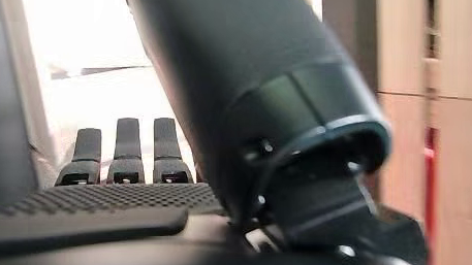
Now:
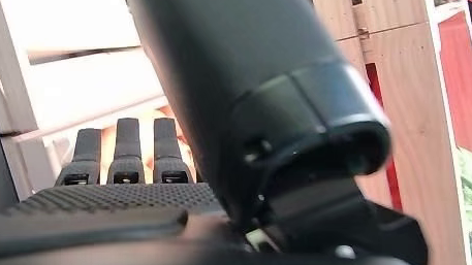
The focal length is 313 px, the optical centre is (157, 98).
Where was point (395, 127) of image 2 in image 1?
[441, 201]
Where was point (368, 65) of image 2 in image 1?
[431, 128]
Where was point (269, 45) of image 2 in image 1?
on the gripper
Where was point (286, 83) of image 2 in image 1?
on the gripper
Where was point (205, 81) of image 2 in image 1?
on the gripper
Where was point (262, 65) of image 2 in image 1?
on the gripper
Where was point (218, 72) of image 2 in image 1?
on the gripper
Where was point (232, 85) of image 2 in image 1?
on the gripper
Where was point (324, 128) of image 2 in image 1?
on the gripper
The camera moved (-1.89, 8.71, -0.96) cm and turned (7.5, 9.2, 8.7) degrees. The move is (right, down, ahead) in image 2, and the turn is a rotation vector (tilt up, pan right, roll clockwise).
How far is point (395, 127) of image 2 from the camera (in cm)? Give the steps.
Same point in image 1: (441, 201)
Lens distortion: small
Without the rotation = (441, 201) rotated by (-7.5, -9.2, -8.7) degrees = (383, 195)
Shift in y = 195 - 127 = 68 px
Pixels from centre = 195 - 98 = 97 px
Depth = (focal length * move down - pixels from centre * move ahead) / shift = (313 * 8.71 - 97 * (-0.96)) / 68 = (2726.23 - (-93.12)) / 68 = 2819.35 / 68 = 41.5 cm
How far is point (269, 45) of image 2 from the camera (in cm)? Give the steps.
Same point in image 1: it moves with the camera, so can't triangulate
Depth by eye ~ 5.9 cm
